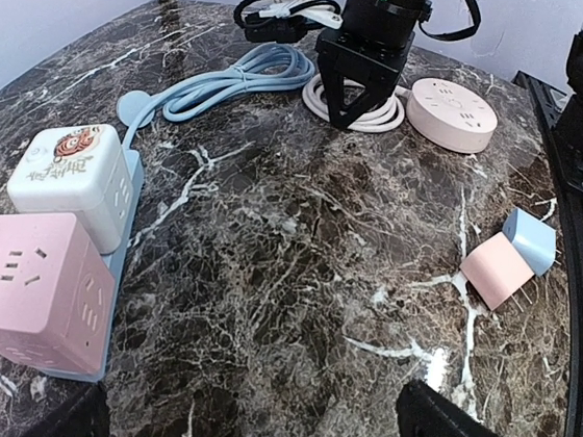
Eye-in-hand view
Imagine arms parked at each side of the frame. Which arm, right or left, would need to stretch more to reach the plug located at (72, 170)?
right
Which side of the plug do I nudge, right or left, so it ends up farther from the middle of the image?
right
